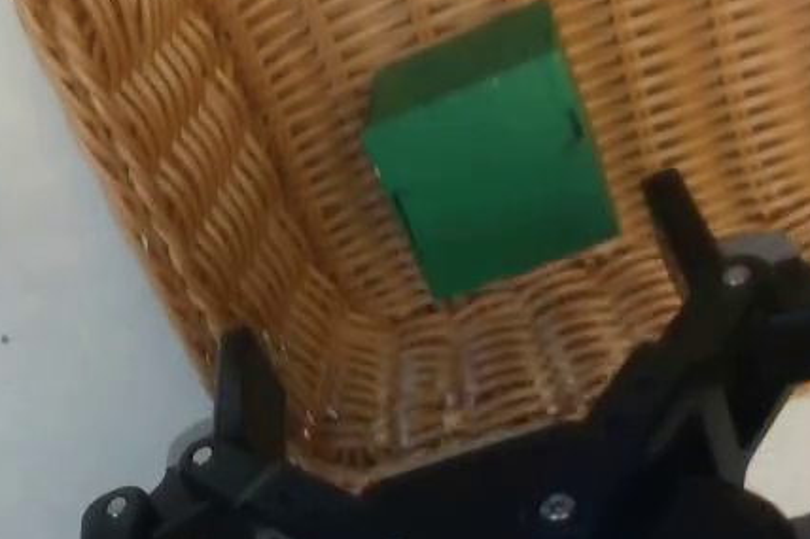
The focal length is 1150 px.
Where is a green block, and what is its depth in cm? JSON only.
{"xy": [481, 146], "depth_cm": 27.3}
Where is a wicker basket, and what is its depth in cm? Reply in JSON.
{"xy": [211, 78], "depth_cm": 31.6}
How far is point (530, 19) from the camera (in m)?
0.29
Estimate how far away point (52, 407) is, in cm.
41.4
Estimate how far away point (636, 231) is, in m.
0.34
